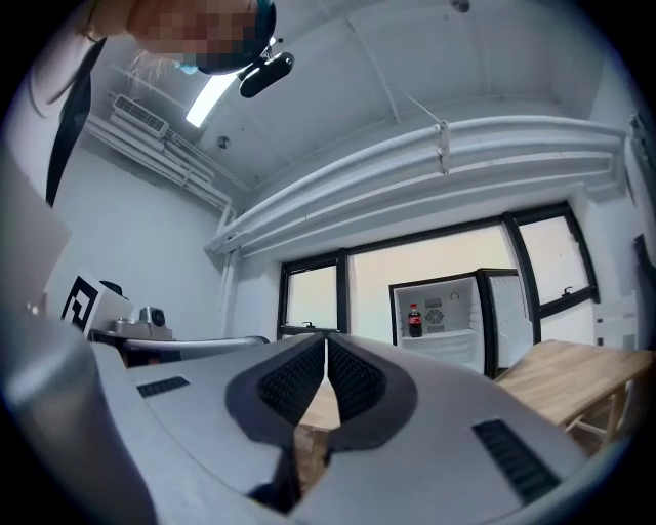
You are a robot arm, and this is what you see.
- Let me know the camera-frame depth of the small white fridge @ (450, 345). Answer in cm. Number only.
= 55.4
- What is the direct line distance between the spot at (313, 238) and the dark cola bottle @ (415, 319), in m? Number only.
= 1.235
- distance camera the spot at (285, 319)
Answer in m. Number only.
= 1.838
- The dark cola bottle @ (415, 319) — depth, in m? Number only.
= 0.632
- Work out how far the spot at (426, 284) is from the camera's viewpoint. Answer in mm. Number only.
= 622
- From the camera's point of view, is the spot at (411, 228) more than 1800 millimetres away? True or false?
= false
